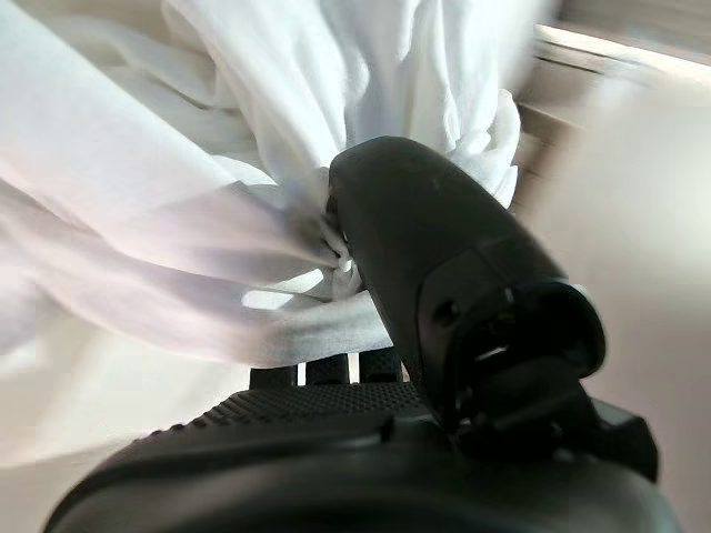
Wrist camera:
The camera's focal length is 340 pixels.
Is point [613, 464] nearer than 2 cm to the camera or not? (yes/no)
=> No.
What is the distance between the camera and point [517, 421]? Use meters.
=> Somewhere near 0.044 m.
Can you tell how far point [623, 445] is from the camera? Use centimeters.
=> Depth: 4.4 cm.
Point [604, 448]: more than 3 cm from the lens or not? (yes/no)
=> Yes.
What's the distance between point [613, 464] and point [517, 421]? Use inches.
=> approx 0.6 in
